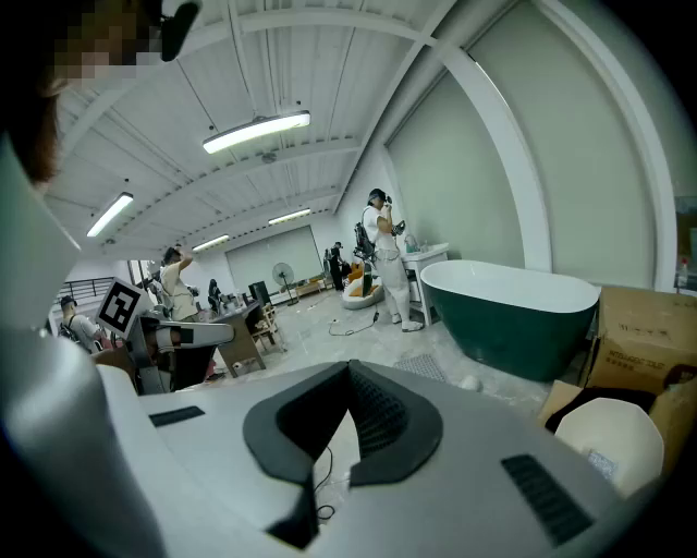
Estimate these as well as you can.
Question: camera to the mat located at (418, 364) distance pls
Answer in a sentence.
Answer: The mat located at (418, 364) sits about 117 centimetres away.

Question: From the camera, how far is pixel (468, 183)? Tell me briefly.
Answer: 123 centimetres, roughly.

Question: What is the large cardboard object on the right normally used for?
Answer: It is normally used for packing, storing or shipping things.

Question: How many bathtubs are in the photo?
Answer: There is one bathtub.

Question: Depth reading at the person located at (382, 257)? Answer in a sentence.
Answer: That's 167 centimetres.

Question: Is pixel (486, 347) at a shallower depth than pixel (399, 258)? Write 1 for yes and 0 for no.
Answer: 1

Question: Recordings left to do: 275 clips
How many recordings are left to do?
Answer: 275 clips

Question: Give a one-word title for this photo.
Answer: Workspace

